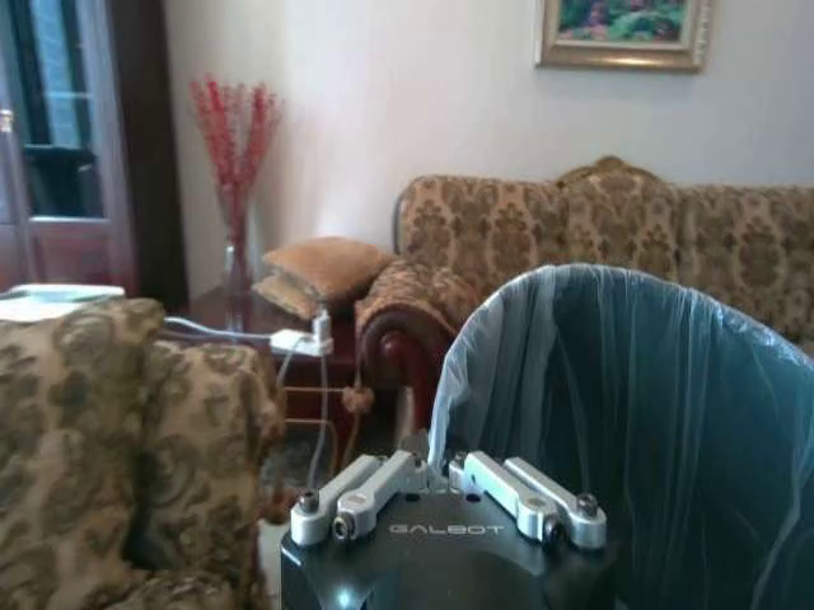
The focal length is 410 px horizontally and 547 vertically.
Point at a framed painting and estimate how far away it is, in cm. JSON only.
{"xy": [651, 34], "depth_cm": 198.2}
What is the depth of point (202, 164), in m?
2.09
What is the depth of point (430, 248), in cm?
182.6
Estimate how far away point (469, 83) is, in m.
2.03
